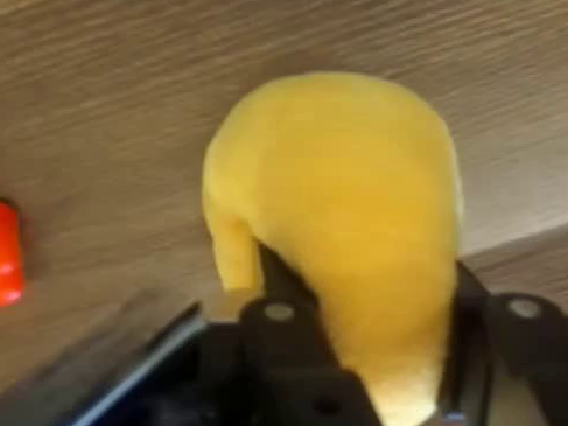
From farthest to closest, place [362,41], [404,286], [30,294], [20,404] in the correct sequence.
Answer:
[30,294] → [362,41] → [404,286] → [20,404]

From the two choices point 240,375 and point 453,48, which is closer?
point 240,375

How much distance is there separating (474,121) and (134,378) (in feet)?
0.934

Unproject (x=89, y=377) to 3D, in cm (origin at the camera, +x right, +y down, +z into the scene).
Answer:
(-2.5, 2.1, 11.0)

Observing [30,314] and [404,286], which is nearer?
[404,286]

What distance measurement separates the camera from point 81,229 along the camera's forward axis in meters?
0.373

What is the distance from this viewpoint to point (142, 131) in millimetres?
353

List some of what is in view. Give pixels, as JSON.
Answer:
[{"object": "toy", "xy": [335, 168]}]

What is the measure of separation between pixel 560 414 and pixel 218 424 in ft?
0.157

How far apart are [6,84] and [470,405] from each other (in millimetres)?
253

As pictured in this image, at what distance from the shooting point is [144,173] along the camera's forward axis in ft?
1.193

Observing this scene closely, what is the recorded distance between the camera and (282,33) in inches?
13.38

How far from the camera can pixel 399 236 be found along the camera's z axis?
0.148m

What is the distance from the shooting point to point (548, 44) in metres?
0.359

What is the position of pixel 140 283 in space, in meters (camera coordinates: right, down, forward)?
(-0.067, 0.032, 0.392)

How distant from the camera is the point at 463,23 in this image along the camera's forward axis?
34.9 centimetres

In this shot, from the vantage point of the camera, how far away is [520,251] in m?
0.408

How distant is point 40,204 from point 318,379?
0.924ft
